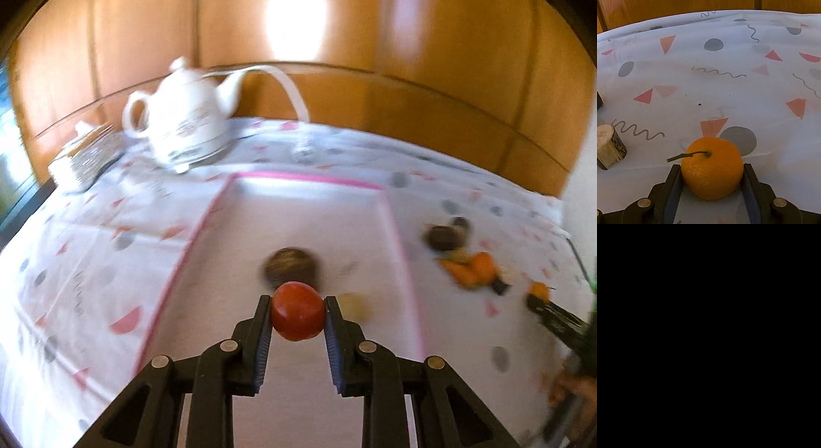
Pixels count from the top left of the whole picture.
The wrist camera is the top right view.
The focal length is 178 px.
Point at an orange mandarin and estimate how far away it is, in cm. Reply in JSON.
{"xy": [712, 170], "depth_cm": 9.7}
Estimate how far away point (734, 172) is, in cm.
10.0
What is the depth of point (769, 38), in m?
0.244
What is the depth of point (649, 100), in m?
0.185
